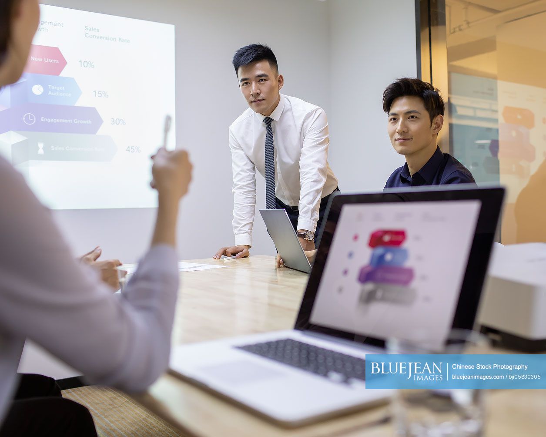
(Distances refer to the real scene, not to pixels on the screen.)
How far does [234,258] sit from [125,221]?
4.29 ft

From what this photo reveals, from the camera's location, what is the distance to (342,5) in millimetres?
4227

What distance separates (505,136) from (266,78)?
1499 mm

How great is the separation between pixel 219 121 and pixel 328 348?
3247mm

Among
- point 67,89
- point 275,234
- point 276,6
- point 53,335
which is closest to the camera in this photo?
point 53,335

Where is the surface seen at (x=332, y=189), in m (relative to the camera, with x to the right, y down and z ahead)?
(0.35, -0.17, 3.00)

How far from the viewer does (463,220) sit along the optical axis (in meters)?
0.71

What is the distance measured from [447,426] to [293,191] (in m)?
2.53

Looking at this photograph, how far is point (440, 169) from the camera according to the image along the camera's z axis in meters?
2.21

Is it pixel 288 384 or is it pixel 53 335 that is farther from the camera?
pixel 288 384

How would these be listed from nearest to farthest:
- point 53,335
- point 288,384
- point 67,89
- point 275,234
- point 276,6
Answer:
1. point 53,335
2. point 288,384
3. point 275,234
4. point 67,89
5. point 276,6

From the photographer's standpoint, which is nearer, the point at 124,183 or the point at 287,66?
the point at 124,183

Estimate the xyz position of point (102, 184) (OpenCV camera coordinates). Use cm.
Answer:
(-111, -22, 327)

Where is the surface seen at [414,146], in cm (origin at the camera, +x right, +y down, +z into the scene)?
(64, -33, 226)

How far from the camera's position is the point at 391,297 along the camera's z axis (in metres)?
0.74

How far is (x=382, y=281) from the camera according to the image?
0.76m

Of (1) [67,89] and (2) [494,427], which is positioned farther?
(1) [67,89]

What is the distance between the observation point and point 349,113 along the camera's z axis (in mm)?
4211

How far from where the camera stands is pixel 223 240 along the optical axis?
3.83m

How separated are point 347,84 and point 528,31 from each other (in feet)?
5.16

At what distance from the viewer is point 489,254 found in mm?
669

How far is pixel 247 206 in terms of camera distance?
2.76 m

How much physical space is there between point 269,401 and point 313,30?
415cm
